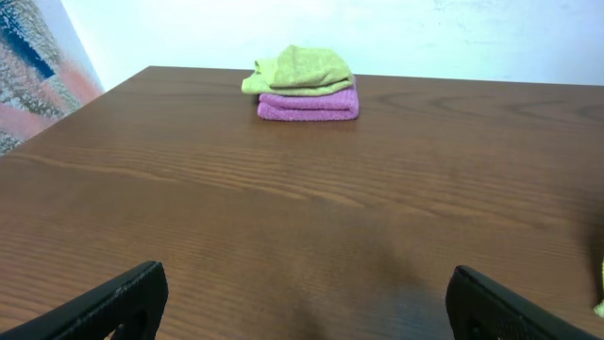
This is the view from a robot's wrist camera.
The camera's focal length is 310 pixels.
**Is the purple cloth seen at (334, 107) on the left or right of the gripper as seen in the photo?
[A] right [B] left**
[A]

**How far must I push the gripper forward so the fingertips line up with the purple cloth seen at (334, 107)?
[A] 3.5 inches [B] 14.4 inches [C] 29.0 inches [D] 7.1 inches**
[B]

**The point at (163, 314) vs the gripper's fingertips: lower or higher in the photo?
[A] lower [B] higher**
[A]

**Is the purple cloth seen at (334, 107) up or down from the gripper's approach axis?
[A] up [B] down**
[B]

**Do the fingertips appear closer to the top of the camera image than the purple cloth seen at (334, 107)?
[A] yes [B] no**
[B]

